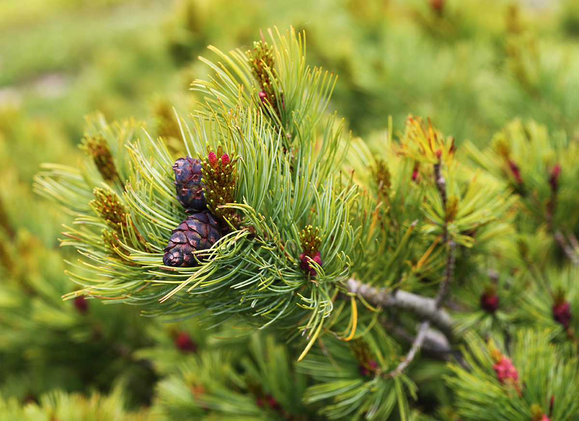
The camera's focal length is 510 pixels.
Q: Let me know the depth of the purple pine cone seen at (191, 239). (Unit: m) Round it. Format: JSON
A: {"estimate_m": 0.28}
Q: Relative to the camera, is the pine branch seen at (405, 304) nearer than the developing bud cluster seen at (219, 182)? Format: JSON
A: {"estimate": false}
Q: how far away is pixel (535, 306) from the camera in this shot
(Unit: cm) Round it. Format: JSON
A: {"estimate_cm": 42}
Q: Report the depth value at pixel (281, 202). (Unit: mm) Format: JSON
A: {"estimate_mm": 295}
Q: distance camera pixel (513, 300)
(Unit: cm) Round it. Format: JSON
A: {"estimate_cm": 43}
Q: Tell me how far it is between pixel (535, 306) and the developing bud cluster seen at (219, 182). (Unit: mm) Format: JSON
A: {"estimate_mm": 300}
